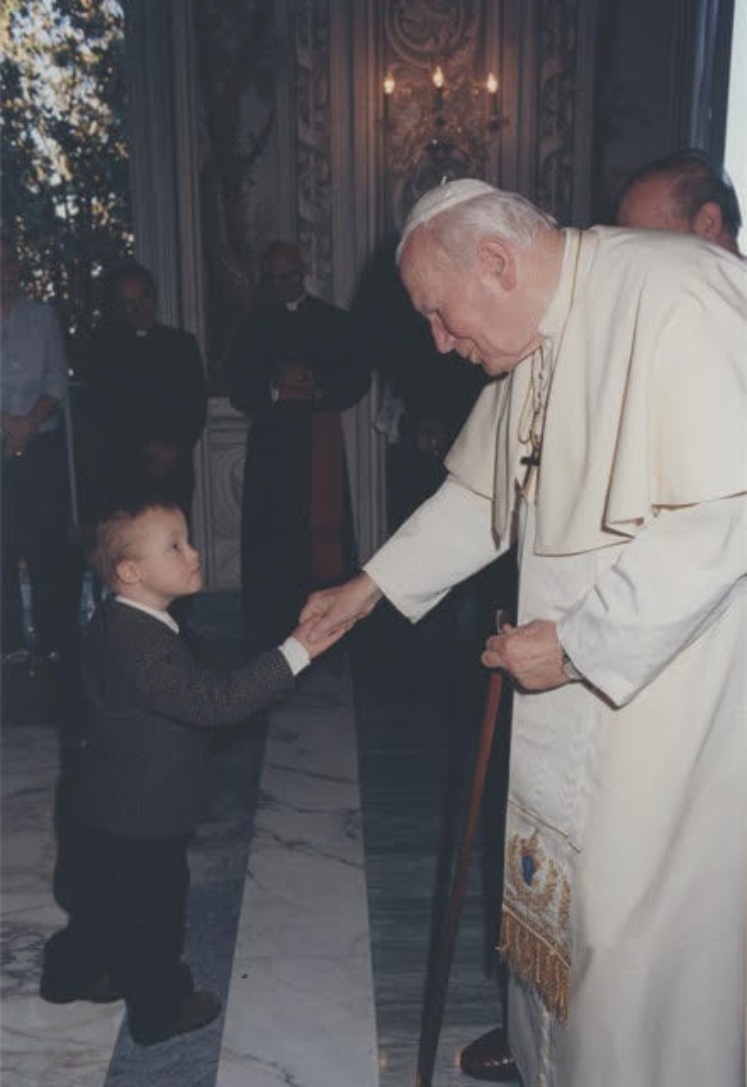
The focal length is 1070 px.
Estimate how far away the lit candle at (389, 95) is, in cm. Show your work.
Opposite edges: (389, 71), (389, 125)
Physical span ~ 32.6 cm
Span in the image = 125 - 71 = 54 px
Distance from the camera = focal length * physical span / span in the image = 1070 * 32.6 / 54 = 646.0 cm
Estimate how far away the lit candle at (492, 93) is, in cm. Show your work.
Opposite edges: (491, 71), (491, 121)
Physical span ~ 30.0 cm
Span in the image = 121 - 71 = 50 px
Distance from the camera = focal length * physical span / span in the image = 1070 * 30.0 / 50 = 642.0 cm
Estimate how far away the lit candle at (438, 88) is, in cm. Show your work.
Opposite edges: (438, 65), (440, 111)
Physical span ~ 27.4 cm
Span in the image = sqrt((440 - 438)**2 + (111 - 65)**2) = 46 px
Distance from the camera = focal length * physical span / span in the image = 1070 * 27.4 / 46 = 637.3 cm
